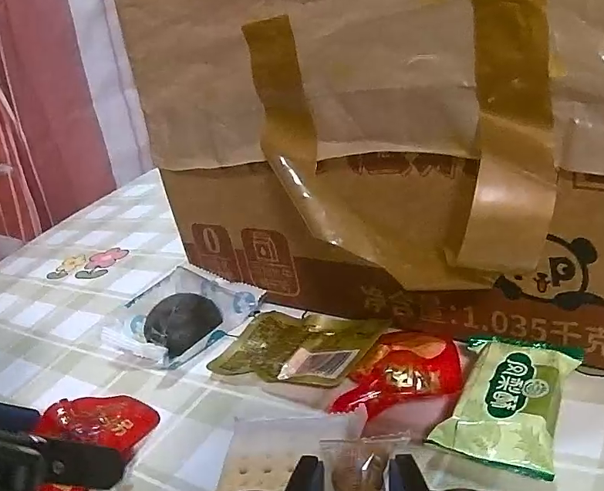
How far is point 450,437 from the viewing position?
19.9 cm

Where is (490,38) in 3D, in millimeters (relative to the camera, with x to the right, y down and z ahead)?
(66, -77, 192)

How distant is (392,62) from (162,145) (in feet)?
0.540

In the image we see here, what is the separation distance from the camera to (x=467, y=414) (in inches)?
8.00

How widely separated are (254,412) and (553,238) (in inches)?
6.04

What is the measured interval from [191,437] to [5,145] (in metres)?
0.515

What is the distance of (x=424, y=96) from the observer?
0.218 metres

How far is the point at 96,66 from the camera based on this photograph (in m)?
0.697

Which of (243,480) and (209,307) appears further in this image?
(209,307)

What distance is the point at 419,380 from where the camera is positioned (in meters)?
0.236

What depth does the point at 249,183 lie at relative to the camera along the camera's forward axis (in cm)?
30.4

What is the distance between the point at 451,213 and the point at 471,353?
0.228 ft

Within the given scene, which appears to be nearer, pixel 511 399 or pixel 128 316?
pixel 511 399

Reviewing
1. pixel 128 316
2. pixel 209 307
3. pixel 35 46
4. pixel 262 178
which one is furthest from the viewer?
pixel 35 46

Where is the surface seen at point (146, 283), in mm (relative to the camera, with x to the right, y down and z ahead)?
(-117, 26, 421)

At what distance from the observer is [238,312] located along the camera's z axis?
1.090 ft

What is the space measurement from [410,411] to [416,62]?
14.0 centimetres

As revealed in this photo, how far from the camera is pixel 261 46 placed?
0.255 meters

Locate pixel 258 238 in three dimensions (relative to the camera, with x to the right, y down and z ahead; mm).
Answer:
(-25, -4, 322)

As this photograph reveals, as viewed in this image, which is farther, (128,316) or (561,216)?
(128,316)

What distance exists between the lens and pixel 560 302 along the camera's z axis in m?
0.222

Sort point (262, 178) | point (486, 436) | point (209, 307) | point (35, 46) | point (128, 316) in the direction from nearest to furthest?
point (486, 436) → point (262, 178) → point (209, 307) → point (128, 316) → point (35, 46)

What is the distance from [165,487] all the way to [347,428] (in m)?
0.084
